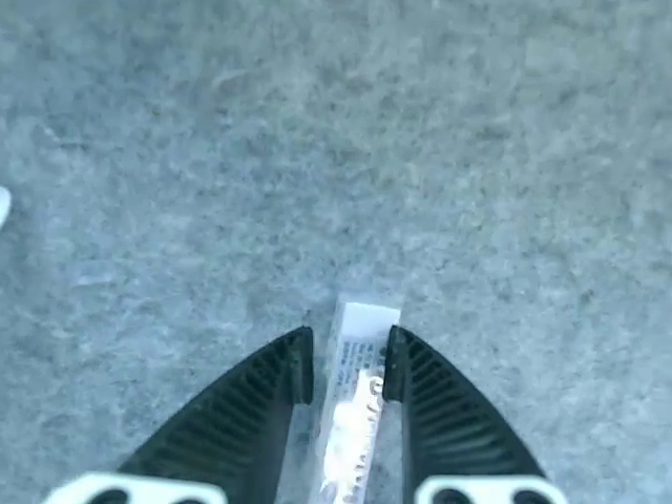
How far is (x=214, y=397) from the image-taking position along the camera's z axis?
99 mm

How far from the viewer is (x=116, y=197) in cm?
14.3

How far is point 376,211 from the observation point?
13.6 centimetres

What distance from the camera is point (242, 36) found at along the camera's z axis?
13.5 centimetres

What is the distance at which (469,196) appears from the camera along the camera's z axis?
0.134 meters

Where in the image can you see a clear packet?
(358, 340)

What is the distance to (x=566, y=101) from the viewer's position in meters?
0.129

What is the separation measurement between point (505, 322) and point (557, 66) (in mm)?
72

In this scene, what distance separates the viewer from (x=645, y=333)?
0.133 m

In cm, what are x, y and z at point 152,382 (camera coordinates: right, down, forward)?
(-6.0, 4.0, 14.7)

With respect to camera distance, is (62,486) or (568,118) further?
(62,486)

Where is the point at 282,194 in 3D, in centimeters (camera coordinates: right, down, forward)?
(-1.9, -1.7, 13.8)

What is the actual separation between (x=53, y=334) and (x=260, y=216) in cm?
7.6

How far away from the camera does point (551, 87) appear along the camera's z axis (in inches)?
5.09

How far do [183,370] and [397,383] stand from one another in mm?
70

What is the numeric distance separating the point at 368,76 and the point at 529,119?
4.6cm
